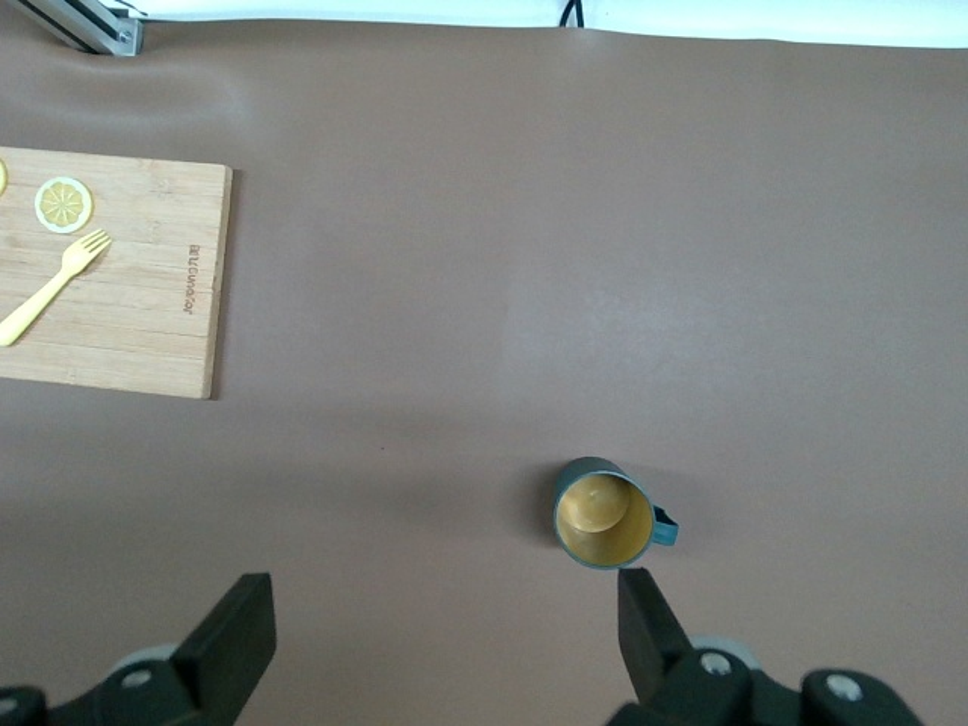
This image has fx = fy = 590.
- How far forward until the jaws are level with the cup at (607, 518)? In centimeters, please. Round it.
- I'd say 39 cm.
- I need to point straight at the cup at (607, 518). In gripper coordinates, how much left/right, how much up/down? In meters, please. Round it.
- Go 0.13 m right and 0.13 m down.
